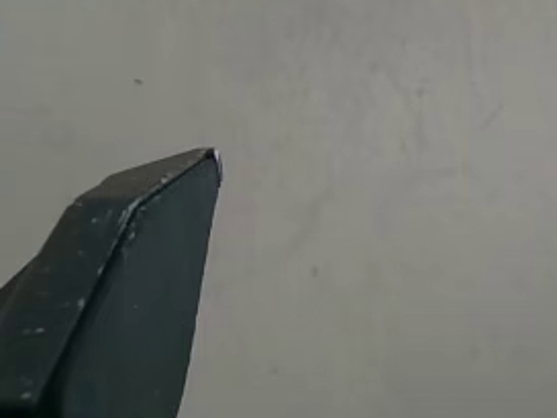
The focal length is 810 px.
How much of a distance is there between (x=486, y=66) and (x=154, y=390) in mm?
199

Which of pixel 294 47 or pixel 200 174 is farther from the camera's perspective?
pixel 294 47

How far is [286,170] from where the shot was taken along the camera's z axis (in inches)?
8.49

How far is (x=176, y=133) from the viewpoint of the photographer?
8.11 inches

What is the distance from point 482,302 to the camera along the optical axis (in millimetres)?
230

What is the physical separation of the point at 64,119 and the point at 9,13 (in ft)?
0.09

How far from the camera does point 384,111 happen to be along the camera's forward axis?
234 millimetres

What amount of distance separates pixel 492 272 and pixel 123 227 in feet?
0.57

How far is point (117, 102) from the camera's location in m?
0.20

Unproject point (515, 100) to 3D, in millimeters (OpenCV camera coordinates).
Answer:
(78, -36, 255)

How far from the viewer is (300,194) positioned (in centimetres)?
21.5

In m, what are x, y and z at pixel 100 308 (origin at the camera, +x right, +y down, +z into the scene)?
(-0.015, 0.008, 0.072)

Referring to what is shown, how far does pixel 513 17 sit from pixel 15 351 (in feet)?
0.77

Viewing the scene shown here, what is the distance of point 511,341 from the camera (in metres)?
0.23

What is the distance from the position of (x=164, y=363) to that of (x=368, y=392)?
13.0cm

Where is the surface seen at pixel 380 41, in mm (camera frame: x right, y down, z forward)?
(31, -51, 239)

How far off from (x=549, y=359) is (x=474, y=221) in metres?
0.05

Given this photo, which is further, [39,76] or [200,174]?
[39,76]

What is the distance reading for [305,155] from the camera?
21.9 centimetres

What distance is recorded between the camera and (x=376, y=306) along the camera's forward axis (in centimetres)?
21.6
